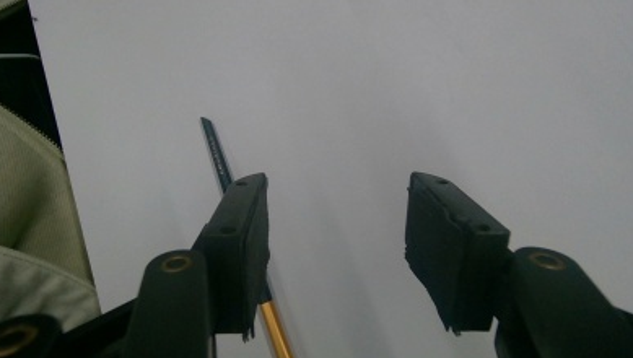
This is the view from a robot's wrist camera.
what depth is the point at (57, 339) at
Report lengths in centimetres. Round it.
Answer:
roughly 5 centimetres
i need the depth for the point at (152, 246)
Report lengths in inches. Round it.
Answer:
roughly 7 inches
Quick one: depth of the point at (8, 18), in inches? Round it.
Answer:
roughly 10 inches
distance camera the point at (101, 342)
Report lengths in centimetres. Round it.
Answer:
roughly 6 centimetres
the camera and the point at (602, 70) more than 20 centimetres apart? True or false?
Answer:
true
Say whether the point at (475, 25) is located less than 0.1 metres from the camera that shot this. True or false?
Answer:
false
